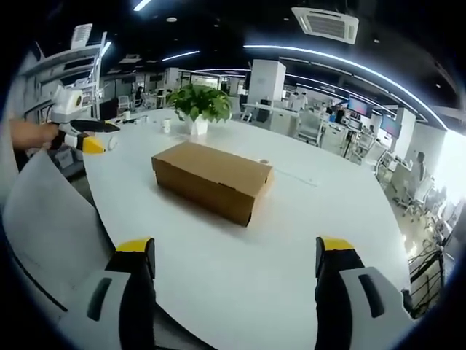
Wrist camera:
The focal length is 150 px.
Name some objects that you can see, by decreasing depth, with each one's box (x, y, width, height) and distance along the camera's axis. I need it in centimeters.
1. white office chair: [118, 96, 12, 16], 410.7 cm
2. white office chair: [229, 96, 13, 25], 327.2 cm
3. white office chair: [298, 111, 24, 36], 276.9 cm
4. white cup: [162, 119, 9, 14], 82.7 cm
5. green potted plant: [167, 84, 64, 51], 73.3 cm
6. brown cardboard box: [151, 142, 122, 84], 30.7 cm

